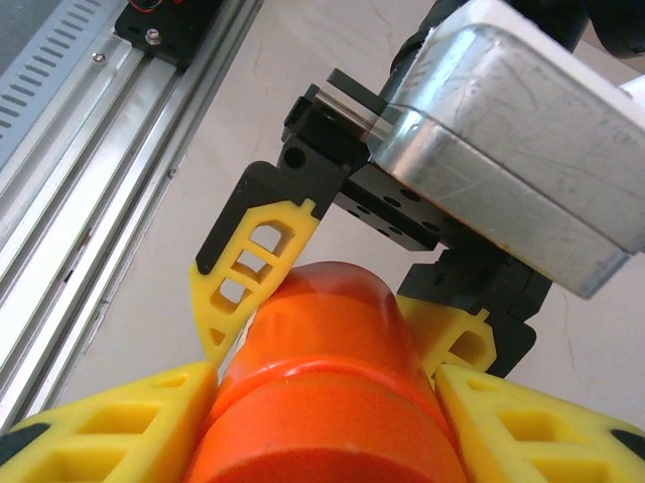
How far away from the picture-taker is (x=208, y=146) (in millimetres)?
347

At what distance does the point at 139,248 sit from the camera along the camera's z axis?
306mm

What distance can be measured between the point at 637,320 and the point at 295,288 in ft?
1.60

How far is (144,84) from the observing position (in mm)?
347

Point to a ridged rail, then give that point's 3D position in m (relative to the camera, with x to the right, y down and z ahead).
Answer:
(92, 151), at (-0.184, -0.073, 0.317)

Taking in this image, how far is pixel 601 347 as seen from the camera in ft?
1.35

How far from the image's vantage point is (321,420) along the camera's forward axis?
0.06 metres

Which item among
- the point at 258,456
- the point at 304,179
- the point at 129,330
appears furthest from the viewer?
the point at 129,330

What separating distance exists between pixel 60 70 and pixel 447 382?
387 millimetres

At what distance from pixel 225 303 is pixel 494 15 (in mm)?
102

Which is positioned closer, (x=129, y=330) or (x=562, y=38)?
(x=562, y=38)

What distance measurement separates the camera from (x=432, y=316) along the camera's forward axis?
13.9 cm

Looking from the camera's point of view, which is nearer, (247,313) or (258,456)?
(258,456)

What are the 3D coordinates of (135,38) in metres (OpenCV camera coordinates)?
(-0.163, -0.179, 0.346)

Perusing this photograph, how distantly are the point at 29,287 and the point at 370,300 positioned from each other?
0.902ft

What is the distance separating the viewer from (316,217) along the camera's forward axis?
0.375 ft

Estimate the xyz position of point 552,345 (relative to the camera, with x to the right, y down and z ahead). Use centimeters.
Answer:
(23.2, 10.4, 39.3)

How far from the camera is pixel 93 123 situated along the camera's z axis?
323mm
